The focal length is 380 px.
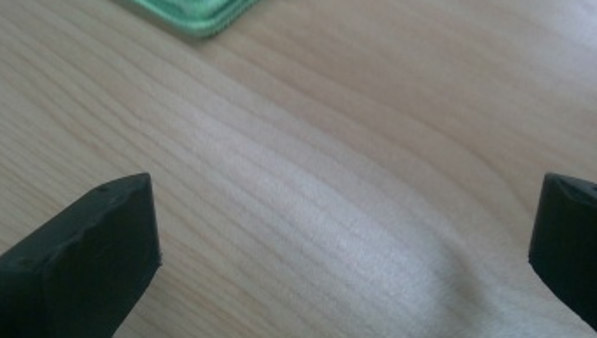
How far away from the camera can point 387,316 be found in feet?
0.367

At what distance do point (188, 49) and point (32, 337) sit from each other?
0.129m

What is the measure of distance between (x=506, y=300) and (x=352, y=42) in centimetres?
11.1

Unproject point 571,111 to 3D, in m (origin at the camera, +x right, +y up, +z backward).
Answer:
(0.104, 0.022, -0.140)

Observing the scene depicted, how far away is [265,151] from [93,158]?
0.063 m

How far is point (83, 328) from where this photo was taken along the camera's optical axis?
0.064 metres

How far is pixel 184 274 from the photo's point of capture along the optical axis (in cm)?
12.0

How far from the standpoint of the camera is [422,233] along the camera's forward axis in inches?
4.81

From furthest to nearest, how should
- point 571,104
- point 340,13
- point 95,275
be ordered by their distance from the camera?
point 340,13, point 571,104, point 95,275

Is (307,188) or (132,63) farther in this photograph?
(132,63)

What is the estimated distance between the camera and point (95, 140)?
143 mm

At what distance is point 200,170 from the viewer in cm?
13.5

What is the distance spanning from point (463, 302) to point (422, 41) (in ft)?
0.344

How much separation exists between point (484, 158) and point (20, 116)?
176 millimetres

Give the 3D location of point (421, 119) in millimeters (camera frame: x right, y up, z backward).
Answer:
(46, 18, -141)

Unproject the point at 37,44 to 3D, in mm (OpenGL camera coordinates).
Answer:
(-113, 54, -166)

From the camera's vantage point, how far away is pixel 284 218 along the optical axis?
0.127 metres

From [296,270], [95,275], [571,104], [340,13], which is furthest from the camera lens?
[340,13]

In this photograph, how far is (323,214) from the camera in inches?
4.99

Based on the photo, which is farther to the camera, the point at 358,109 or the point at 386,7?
the point at 386,7

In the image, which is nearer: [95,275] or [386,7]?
[95,275]

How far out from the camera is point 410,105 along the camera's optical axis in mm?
144

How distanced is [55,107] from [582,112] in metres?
0.203
